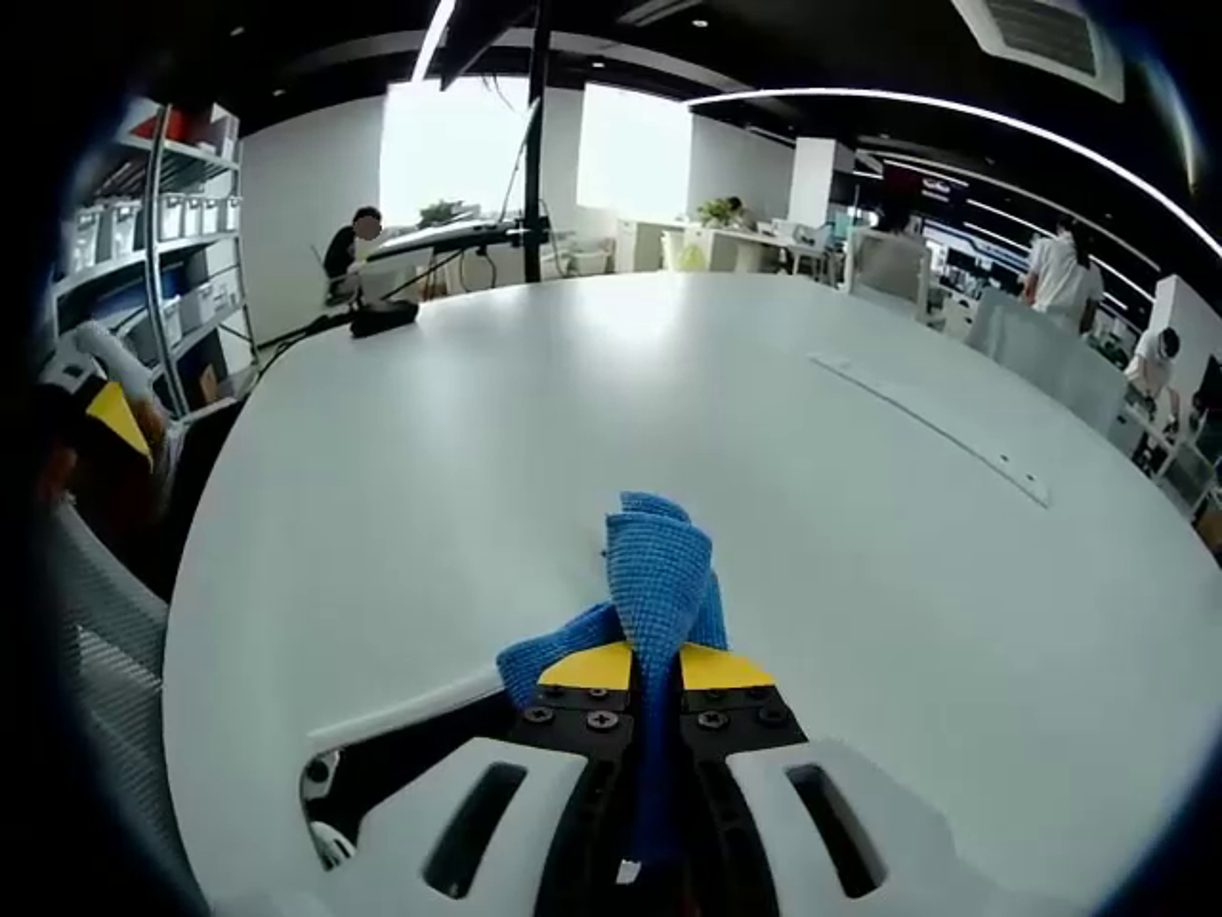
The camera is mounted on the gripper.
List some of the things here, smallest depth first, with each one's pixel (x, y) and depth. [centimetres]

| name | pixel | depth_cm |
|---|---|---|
| gray mesh chair | [888, 270] | 143.5 |
| green potted plant | [442, 211] | 206.5 |
| white desk | [747, 245] | 330.1 |
| green potted plant | [716, 213] | 370.4 |

